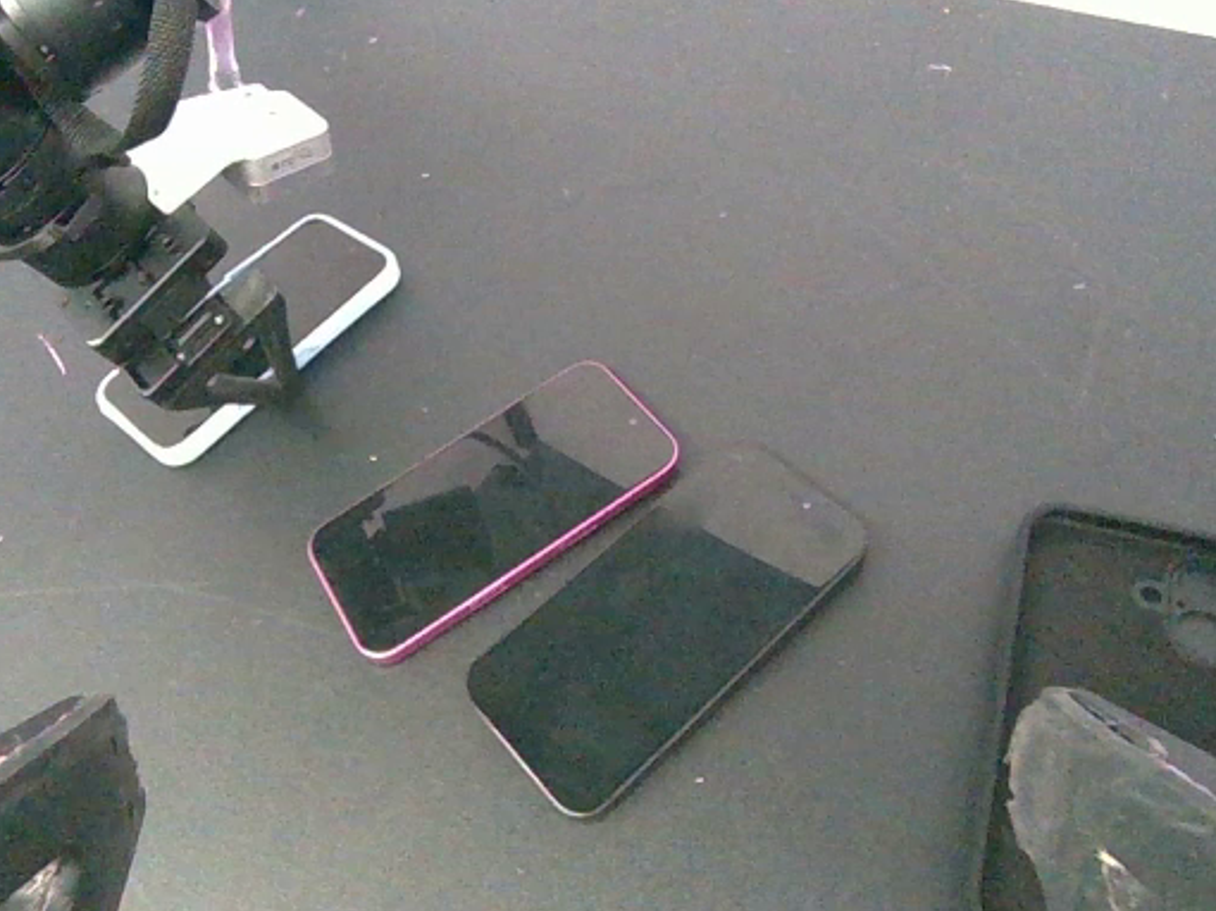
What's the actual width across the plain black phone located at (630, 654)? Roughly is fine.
0.07m.
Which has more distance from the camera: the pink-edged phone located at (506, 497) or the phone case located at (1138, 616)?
The pink-edged phone.
